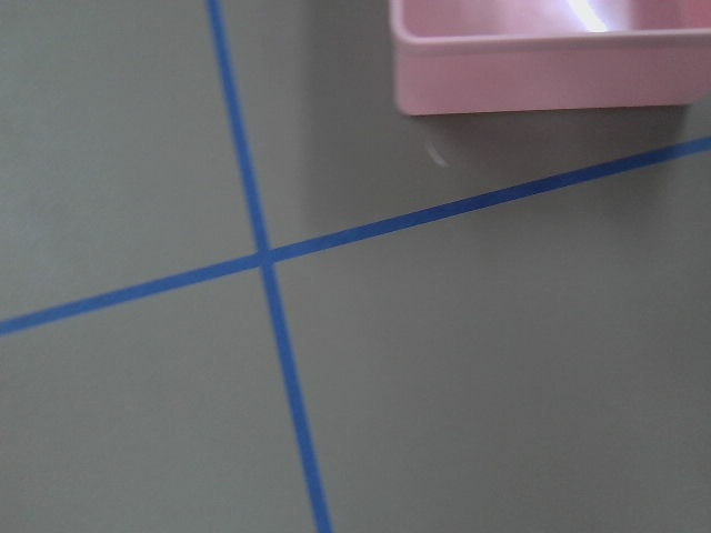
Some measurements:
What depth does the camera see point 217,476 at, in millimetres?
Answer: Close to 339 mm.
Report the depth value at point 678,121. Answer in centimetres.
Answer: About 37.6 cm.
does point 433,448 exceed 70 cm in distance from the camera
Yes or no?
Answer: No.
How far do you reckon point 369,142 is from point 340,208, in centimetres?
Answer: 5.4 cm
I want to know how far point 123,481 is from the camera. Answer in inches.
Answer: 13.4 in, roughly.
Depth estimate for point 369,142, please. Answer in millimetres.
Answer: 378 mm, roughly.
